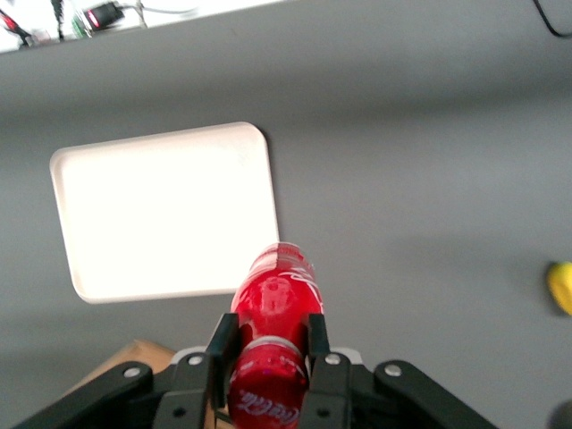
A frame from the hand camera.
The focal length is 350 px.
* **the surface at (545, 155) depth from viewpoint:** 20.1 inches
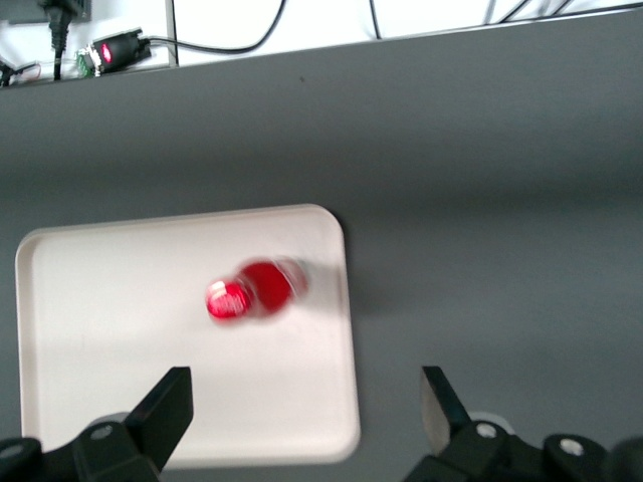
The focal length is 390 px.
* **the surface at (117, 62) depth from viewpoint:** 18.3 inches
